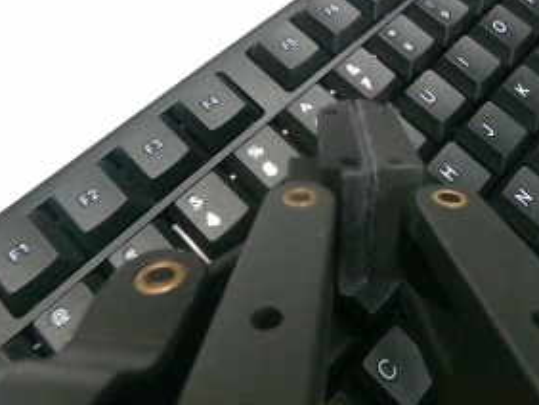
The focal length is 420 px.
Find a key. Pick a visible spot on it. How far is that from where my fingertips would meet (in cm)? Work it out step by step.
Where the fingertips would meet: pixel (341, 157), depth ≈ 10.8 cm
Key: pixel (29, 256), depth ≈ 9.2 cm
Ahead = object depth − fingertip depth = 9.2 − 10.8 = -1.6 cm
Right of the fingertips ≈ -7.0 cm
Down from the fingertips ≈ 2.3 cm
Distance = √(ahead² + right² + down²) = √((-1.6)² + (-7.0)² + 2.3²) = 7.5 cm
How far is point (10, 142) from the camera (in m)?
0.12
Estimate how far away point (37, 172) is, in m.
0.12
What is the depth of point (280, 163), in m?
0.11
